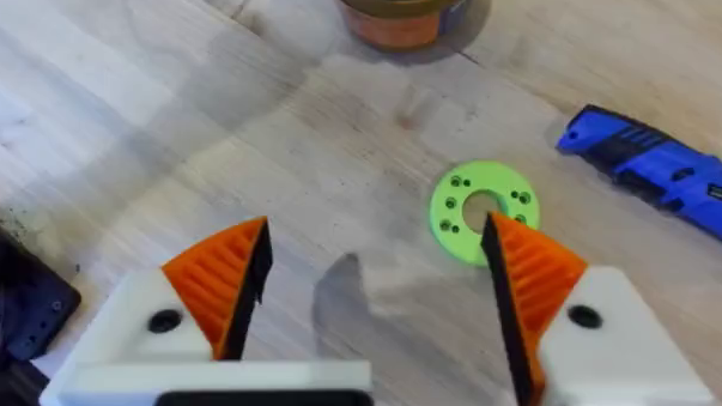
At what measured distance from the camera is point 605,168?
14.27 inches

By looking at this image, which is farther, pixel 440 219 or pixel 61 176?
pixel 61 176

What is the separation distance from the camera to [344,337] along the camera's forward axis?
377mm

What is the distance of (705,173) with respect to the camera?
0.330 metres

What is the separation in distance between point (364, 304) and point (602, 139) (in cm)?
23.9

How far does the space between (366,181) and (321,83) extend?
105 mm

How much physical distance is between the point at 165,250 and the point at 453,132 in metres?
0.283

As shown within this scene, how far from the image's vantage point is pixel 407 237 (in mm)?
385

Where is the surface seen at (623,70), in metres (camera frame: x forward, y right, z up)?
(0.391, 0.238, 0.121)

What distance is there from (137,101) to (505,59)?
35.4 cm

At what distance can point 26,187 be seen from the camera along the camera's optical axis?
0.424 m

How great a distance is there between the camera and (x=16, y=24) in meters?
0.451

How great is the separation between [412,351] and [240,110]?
0.269 metres

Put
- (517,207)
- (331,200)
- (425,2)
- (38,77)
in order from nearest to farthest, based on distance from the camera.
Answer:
(425,2)
(517,207)
(331,200)
(38,77)

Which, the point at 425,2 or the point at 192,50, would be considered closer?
the point at 425,2

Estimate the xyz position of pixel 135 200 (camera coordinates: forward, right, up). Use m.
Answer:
(0.412, -0.210, 0.002)

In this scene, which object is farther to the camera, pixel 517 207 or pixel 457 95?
pixel 457 95

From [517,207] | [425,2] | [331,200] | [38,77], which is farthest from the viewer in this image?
[38,77]

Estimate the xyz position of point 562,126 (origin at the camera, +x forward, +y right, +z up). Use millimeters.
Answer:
(388, 180, 69)

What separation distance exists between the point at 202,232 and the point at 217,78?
0.149m

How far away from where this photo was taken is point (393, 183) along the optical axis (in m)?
0.393

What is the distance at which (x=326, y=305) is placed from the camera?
0.382m

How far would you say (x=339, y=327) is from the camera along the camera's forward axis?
379 millimetres
